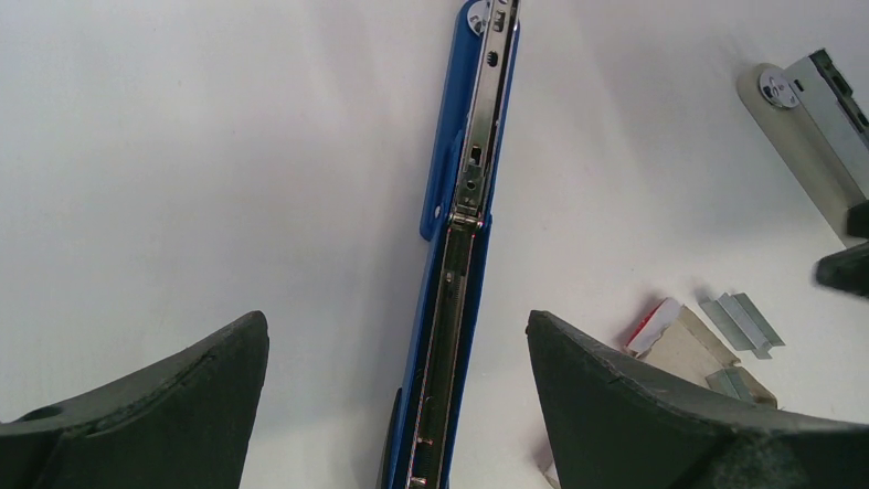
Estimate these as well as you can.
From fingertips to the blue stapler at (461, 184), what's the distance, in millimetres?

90 mm.

